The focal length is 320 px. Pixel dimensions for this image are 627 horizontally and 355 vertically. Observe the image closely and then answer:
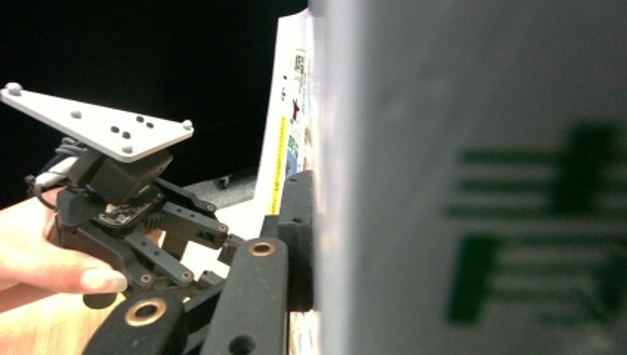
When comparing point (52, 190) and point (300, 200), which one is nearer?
point (300, 200)

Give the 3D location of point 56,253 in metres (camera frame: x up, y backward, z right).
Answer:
(-0.043, -0.180, -0.144)

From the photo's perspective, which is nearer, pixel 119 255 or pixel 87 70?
pixel 119 255

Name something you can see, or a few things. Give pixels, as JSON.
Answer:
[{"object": "magazine", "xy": [475, 178]}]

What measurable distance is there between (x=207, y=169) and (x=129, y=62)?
20.23 inches

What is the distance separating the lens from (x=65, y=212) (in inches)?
7.07

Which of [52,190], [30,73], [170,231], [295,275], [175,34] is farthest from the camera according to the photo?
[175,34]

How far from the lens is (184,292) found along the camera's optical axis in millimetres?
191

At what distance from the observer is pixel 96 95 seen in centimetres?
102.6

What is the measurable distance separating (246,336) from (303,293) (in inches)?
1.30

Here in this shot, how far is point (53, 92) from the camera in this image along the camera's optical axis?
0.96 meters

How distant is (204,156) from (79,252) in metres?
1.23

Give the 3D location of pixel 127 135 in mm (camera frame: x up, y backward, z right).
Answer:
(23, -176, -101)

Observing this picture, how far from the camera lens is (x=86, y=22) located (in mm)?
930

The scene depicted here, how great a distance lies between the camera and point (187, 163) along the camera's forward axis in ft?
4.34

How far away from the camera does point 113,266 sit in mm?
183

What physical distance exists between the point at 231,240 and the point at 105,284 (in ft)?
0.28

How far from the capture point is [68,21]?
90.8cm
